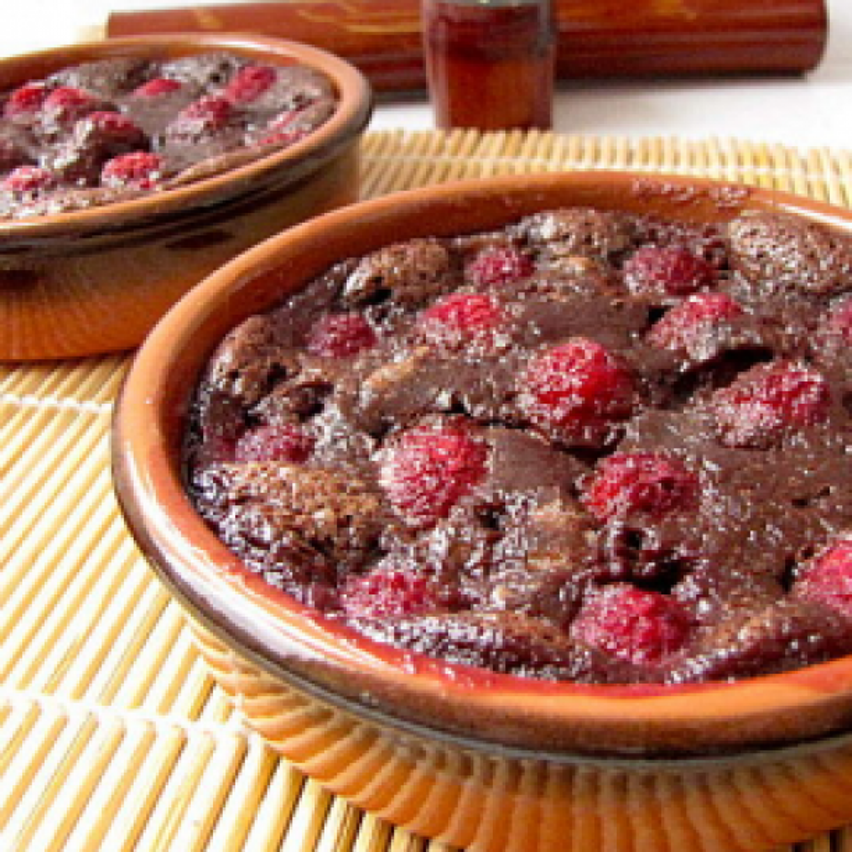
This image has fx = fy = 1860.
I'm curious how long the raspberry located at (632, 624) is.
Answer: 1.8 cm
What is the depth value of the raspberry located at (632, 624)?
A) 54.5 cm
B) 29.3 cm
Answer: B)
